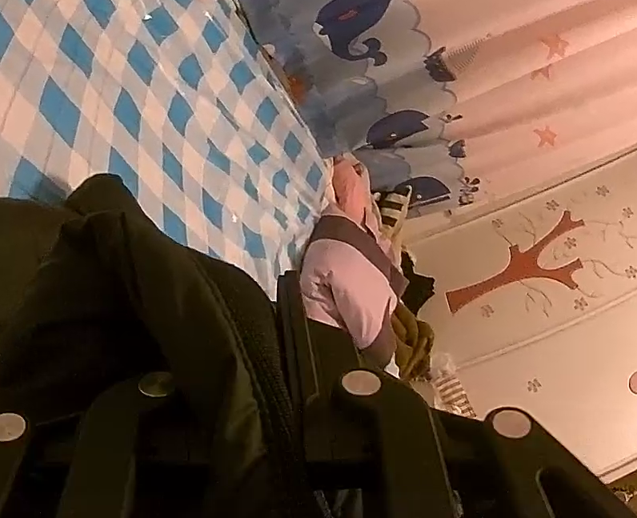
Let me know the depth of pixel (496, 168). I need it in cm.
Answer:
186.9 cm.
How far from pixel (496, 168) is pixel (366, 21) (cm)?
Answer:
90.5 cm.
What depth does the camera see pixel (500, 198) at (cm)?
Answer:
205.9 cm.
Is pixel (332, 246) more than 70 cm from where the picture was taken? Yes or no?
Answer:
Yes.
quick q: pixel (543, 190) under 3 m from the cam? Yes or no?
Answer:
Yes.
